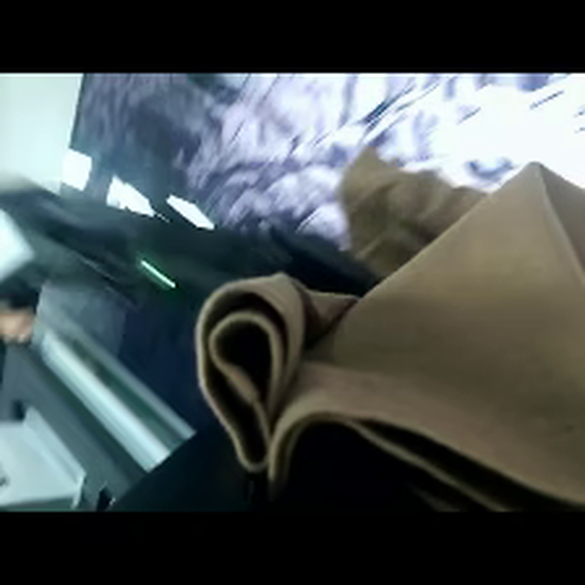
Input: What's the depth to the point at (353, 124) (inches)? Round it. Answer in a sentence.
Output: From where the picture was taken, the point at (353, 124) is about 24 in away.
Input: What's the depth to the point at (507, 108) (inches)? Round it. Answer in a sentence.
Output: From where the picture was taken, the point at (507, 108) is about 18 in away.
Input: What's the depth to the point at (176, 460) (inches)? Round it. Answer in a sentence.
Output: From where the picture was taken, the point at (176, 460) is about 5 in away.
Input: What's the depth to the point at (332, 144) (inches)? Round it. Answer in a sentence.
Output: From where the picture was taken, the point at (332, 144) is about 25 in away.
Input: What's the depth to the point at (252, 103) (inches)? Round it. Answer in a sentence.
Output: From where the picture was taken, the point at (252, 103) is about 29 in away.
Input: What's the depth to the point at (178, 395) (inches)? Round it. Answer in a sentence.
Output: From where the picture was taken, the point at (178, 395) is about 30 in away.
